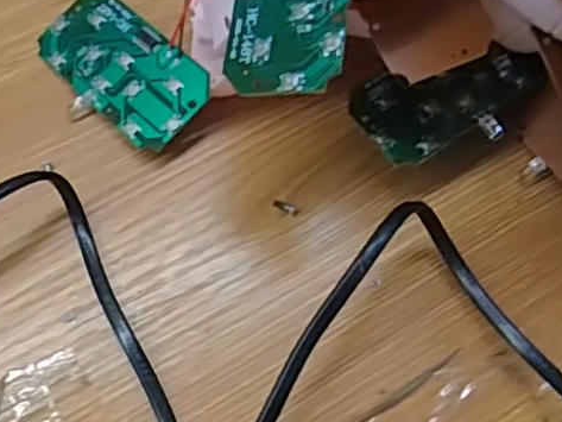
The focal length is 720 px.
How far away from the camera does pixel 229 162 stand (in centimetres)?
26.4

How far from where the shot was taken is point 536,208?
0.27 m

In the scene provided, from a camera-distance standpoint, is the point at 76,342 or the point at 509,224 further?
the point at 509,224

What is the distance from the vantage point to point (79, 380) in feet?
0.75

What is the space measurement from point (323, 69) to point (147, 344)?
0.10 m

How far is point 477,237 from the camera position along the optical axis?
0.26 m

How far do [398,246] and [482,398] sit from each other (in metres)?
0.06

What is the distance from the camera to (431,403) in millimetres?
233

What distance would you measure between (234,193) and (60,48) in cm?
9.1

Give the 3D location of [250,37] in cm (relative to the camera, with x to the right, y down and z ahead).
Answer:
(-0.9, -5.2, 21.4)

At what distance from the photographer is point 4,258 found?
24.4 centimetres

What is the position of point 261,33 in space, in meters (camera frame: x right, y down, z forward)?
(-0.006, -0.053, 0.213)

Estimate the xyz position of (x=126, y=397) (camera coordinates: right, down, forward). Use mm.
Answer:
(-50, 60, 227)

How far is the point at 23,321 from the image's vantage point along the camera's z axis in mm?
235

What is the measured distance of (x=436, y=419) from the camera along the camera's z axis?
0.756 ft

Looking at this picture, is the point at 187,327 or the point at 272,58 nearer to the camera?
the point at 272,58

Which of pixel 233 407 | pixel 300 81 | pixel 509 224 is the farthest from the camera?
pixel 509 224

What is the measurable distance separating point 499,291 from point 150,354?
0.12 metres

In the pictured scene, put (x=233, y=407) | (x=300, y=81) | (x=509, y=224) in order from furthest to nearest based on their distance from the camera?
1. (x=509, y=224)
2. (x=233, y=407)
3. (x=300, y=81)

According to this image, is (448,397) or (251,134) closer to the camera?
(448,397)

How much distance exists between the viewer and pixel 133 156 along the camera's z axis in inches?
10.34

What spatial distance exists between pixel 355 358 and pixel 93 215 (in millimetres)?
103
